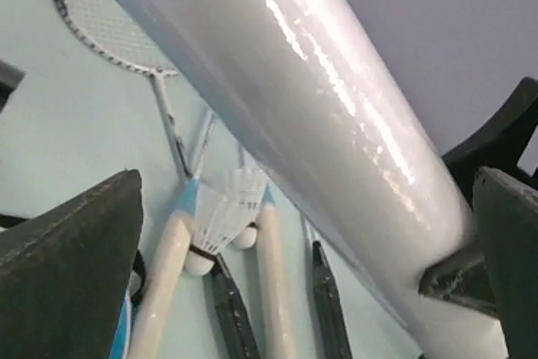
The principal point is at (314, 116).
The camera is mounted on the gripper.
The white shuttlecock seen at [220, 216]'s position minus the fingertip position, in camera axes x right, y down, z forward, units of cm: what is it? Answer: [-8.6, 7.7, 38.2]
